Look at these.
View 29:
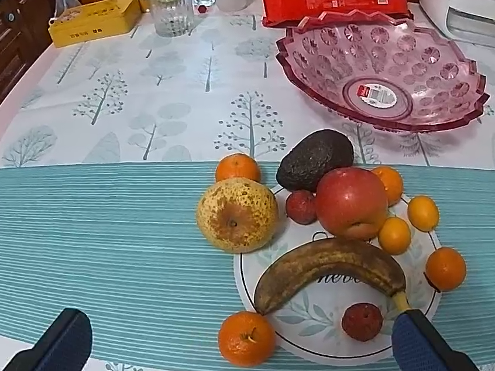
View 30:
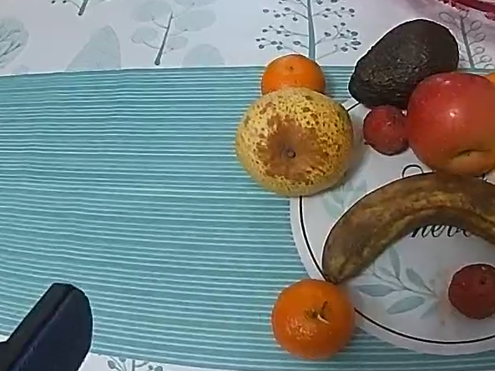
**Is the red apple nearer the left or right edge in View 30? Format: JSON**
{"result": "right"}

